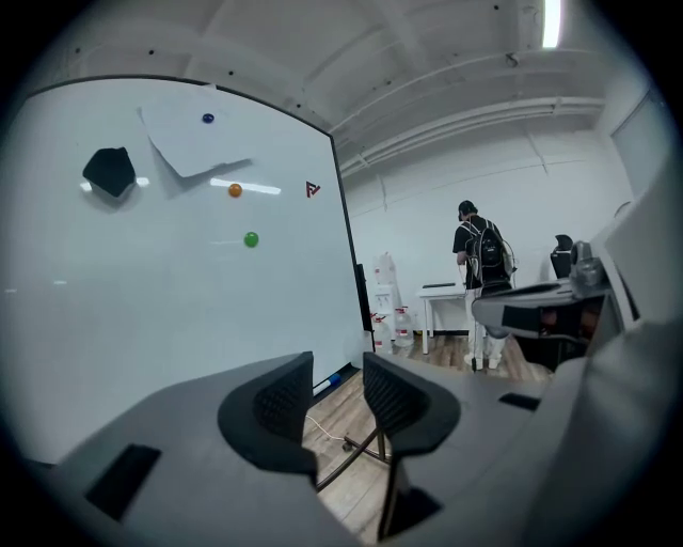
Query: For the point at (x=200, y=303) and the point at (x=343, y=176), which is farther from the camera?
Result: the point at (x=343, y=176)
Query: Is the point at (x=363, y=314) nearer the camera than the point at (x=479, y=246), or is it the reverse?
Result: the point at (x=363, y=314)
Query: What depth does the camera see the point at (x=410, y=306) at, in m?
Result: 2.471 m
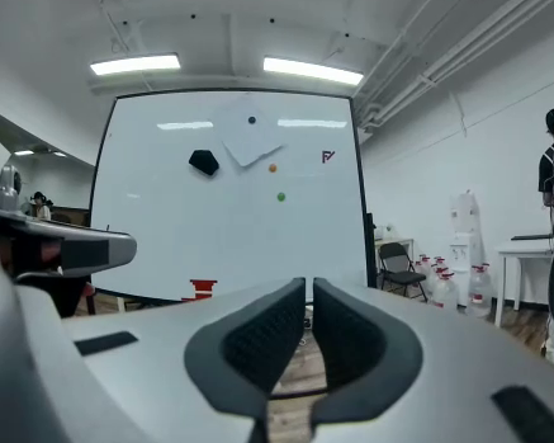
Query: For the point at (x=387, y=31) and the point at (x=321, y=259), which is farther from the camera?
Result: the point at (x=387, y=31)
Query: Is the point at (x=361, y=196) nearer the camera than the point at (x=463, y=306), or is it the reverse?
Result: the point at (x=361, y=196)
Query: What depth does the camera see the point at (x=449, y=107) at, in m?
Result: 1.718 m
